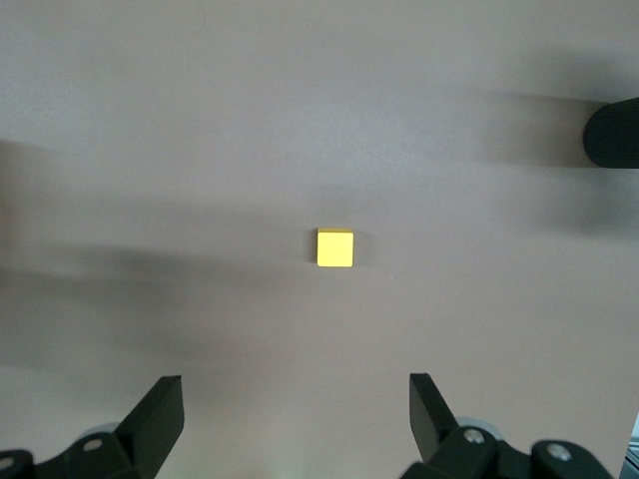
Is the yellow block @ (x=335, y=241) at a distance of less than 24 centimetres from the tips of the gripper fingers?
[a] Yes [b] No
[b]
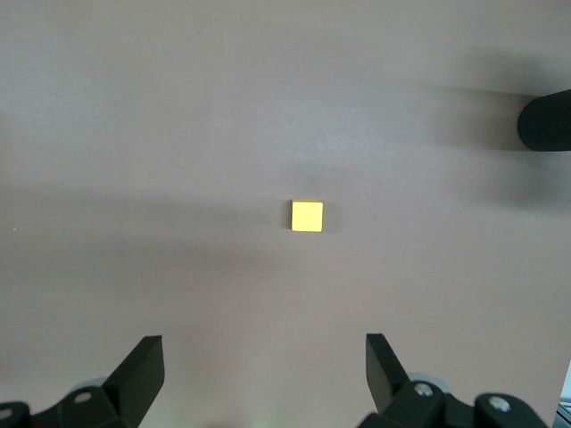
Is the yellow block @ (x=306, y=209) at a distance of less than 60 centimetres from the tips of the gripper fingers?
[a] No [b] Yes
[b]
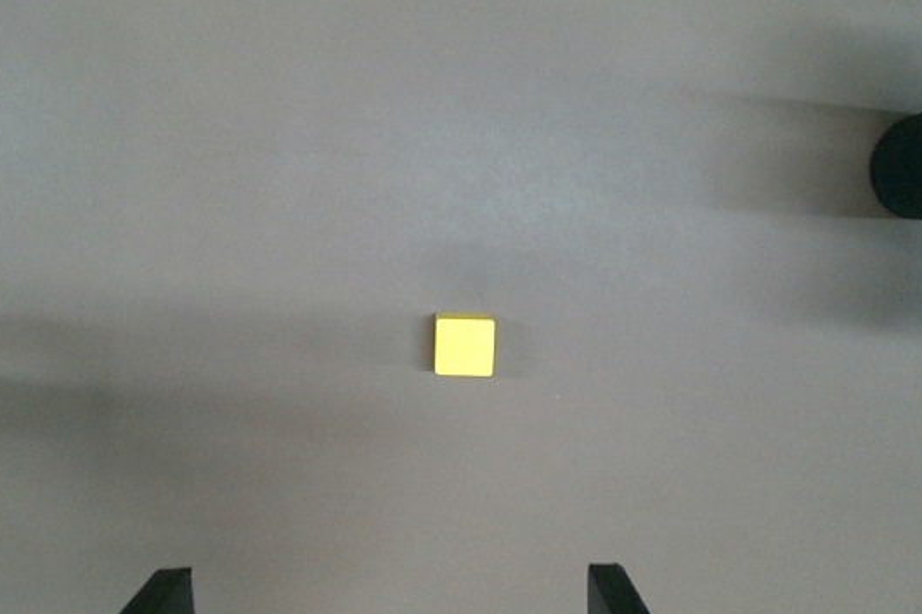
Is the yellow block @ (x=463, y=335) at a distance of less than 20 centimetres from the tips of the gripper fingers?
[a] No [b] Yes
[a]
